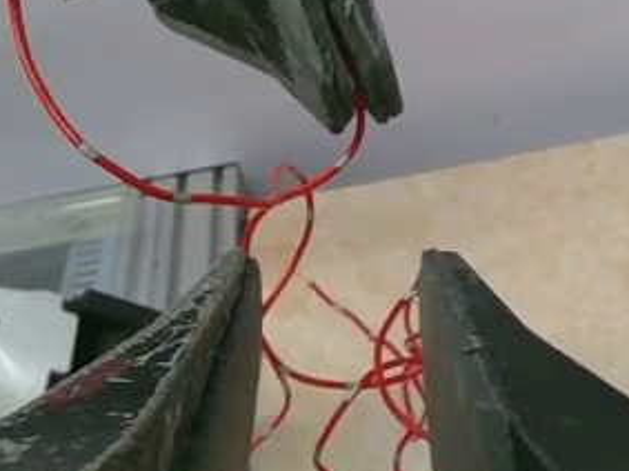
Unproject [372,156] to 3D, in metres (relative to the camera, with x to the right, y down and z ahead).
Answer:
(0.048, -0.065, 0.778)

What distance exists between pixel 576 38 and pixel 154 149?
1.120 feet

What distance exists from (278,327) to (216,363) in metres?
0.55

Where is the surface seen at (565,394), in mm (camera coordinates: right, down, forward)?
(23, 14, 89)

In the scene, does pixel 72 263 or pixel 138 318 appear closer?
pixel 138 318

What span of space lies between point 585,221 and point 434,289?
0.56 meters

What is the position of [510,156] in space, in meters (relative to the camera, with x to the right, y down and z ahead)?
(0.150, -0.061, 0.723)

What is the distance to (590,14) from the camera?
698 millimetres

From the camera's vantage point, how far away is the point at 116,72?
0.72 metres

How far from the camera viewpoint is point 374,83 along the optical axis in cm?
18.4

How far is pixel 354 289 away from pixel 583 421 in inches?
22.71

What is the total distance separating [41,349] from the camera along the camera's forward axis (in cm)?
44.4

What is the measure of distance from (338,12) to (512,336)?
91mm

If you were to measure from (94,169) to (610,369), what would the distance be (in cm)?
43.0

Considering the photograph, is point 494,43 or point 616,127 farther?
point 616,127

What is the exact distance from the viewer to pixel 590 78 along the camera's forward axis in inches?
29.00

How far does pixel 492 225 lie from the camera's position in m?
0.68

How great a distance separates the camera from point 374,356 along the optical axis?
61.2cm

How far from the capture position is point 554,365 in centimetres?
9.7

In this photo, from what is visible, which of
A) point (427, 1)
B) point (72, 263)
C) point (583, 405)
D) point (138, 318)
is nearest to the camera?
point (583, 405)

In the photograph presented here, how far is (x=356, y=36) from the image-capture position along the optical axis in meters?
0.18

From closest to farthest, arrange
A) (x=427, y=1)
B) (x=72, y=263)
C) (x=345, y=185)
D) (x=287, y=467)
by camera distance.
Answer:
(x=287, y=467) < (x=427, y=1) < (x=72, y=263) < (x=345, y=185)

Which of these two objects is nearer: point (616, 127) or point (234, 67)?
point (234, 67)
